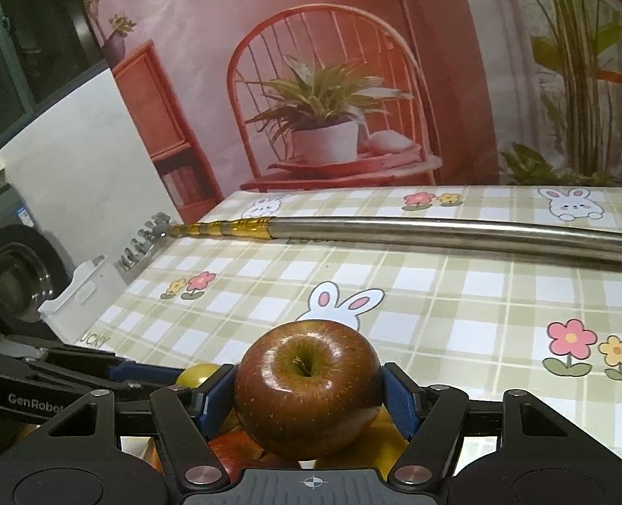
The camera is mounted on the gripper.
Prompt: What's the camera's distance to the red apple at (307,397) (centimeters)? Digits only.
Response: 11

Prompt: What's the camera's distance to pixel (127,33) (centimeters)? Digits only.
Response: 68

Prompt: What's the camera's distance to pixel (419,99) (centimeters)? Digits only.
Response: 59

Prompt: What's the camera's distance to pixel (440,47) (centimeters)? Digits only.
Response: 51

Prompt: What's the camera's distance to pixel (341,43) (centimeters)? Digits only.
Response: 57

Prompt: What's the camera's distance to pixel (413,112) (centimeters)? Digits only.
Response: 61

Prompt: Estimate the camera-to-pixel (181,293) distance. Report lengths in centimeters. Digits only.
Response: 44

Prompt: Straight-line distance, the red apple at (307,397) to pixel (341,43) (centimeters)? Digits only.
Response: 63

